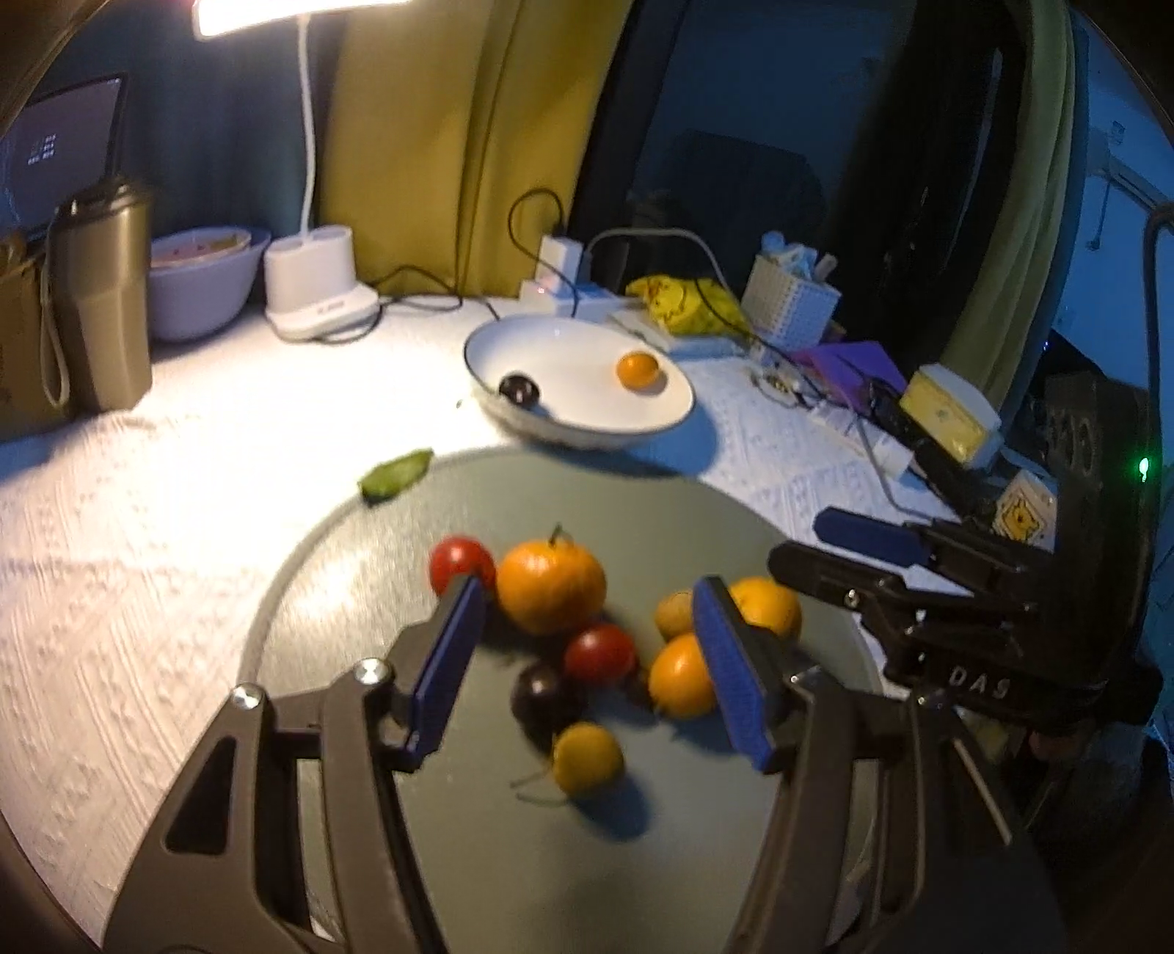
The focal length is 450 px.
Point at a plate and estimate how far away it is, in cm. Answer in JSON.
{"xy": [585, 409], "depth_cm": 32.9}
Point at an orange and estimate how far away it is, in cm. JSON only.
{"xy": [679, 680], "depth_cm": 15.5}
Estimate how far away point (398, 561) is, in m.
0.194
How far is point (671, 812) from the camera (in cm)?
13.4
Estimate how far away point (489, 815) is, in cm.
12.1
